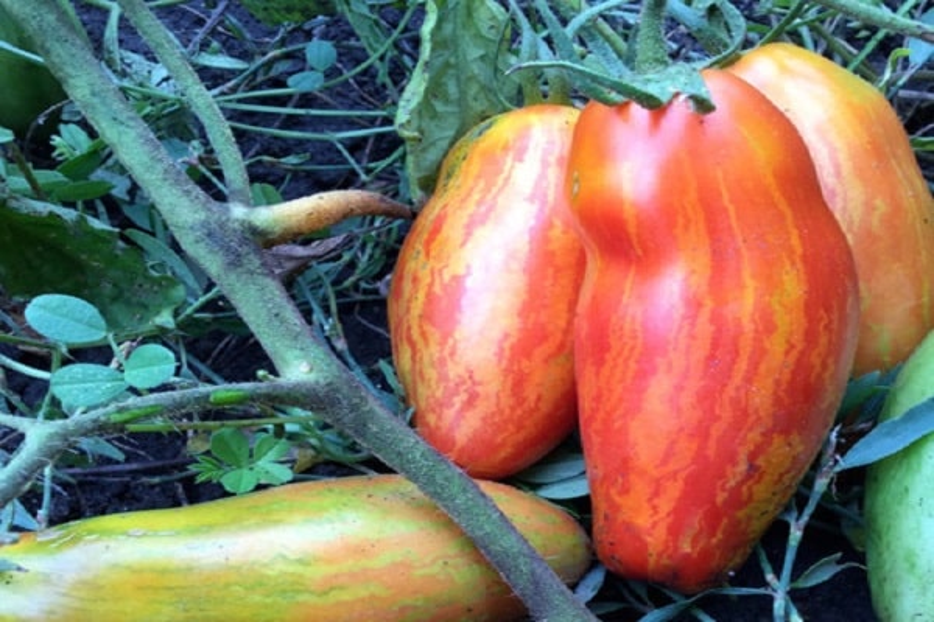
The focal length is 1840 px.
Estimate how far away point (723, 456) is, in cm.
42.0
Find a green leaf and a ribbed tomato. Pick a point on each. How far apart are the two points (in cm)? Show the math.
Green leaf: at (66, 319), depth ~ 40.7 cm
Ribbed tomato: at (704, 327), depth ~ 41.8 cm
Offset in the image plane ~ 14.3 cm
Depth offset = 41.8 - 40.7 = 1.1 cm
Total distance = sqrt(offset in the image plane**2 + depth offset**2) = sqrt(14.3**2 + 1.1**2) = 14.3 cm
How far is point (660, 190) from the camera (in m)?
0.420
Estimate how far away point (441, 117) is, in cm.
50.5
